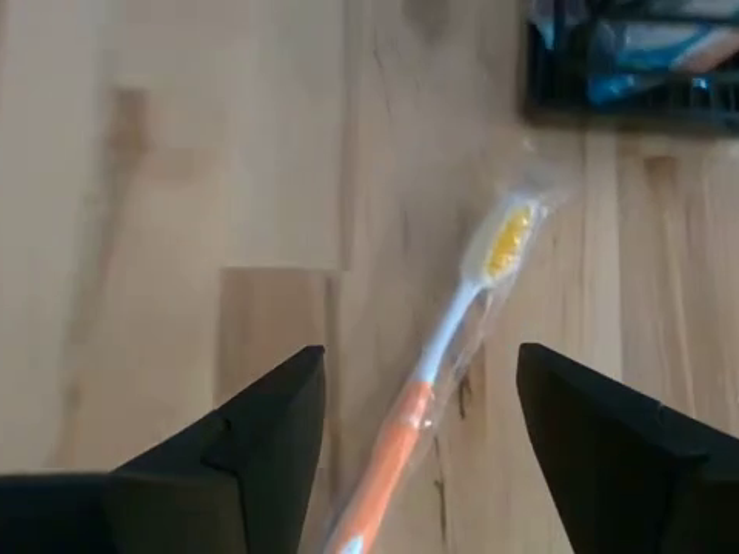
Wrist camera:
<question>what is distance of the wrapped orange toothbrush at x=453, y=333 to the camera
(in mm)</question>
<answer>160</answer>
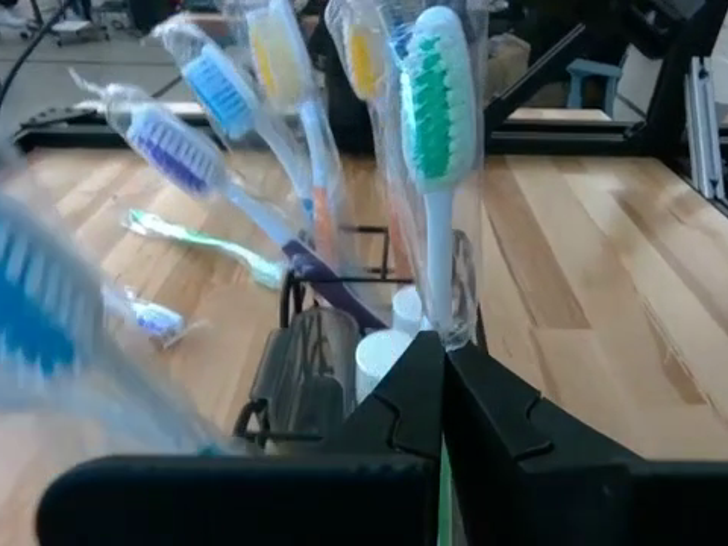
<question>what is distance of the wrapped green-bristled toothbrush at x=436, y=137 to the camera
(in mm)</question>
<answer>92</answer>
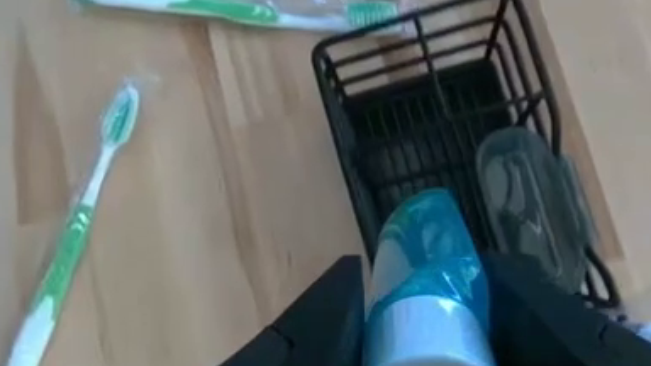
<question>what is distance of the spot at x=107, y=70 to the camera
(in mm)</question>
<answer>314</answer>
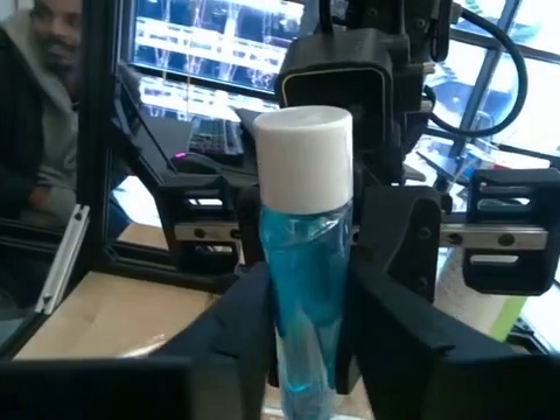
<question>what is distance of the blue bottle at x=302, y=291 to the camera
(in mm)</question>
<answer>94</answer>
